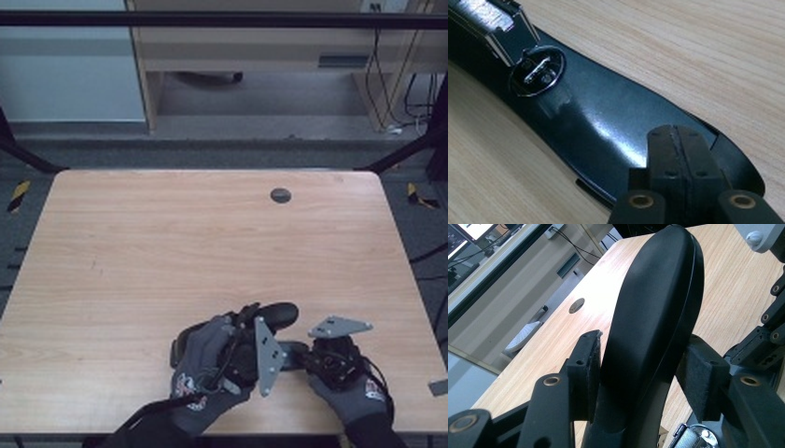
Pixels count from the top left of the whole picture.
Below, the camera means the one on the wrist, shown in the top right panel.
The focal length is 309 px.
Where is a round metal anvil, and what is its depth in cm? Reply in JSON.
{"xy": [536, 73], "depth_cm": 13.6}
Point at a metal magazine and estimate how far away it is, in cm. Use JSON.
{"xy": [474, 8], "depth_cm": 12.0}
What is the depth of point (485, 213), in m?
0.129
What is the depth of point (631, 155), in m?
0.103
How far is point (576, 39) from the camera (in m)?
0.167
